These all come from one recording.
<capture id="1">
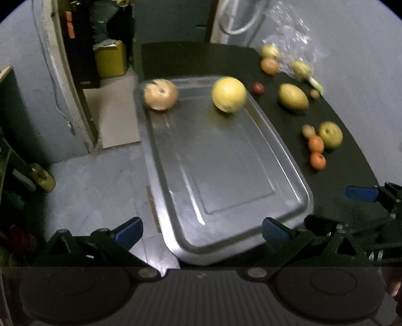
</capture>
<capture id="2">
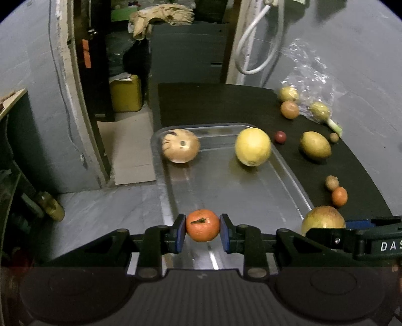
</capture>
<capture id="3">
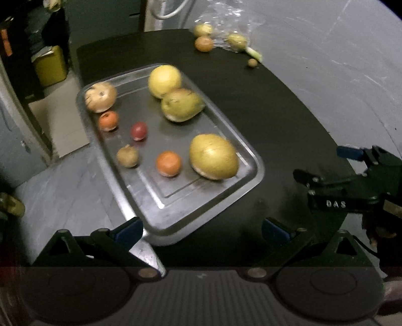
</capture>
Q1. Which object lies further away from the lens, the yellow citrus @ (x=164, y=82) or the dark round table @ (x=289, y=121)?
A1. the dark round table

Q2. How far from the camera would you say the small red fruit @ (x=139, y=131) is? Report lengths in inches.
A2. 9.6 inches

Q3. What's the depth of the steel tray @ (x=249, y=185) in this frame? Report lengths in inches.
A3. 10.0 inches

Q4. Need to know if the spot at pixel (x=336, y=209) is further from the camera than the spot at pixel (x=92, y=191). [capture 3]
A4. no

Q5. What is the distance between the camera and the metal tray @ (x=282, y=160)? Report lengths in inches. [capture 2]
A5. 11.4 inches

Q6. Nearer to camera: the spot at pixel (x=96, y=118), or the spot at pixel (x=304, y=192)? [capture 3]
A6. the spot at pixel (x=96, y=118)

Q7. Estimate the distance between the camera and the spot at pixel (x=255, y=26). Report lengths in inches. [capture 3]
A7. 16.3 inches

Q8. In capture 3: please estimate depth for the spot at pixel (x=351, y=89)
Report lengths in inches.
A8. 11.7 inches

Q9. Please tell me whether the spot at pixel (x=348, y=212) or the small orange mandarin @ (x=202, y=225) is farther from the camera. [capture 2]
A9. the spot at pixel (x=348, y=212)

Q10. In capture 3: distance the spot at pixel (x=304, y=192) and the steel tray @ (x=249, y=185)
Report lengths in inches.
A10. 4.9 inches

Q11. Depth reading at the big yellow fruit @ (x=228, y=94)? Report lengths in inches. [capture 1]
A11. 10.2 inches

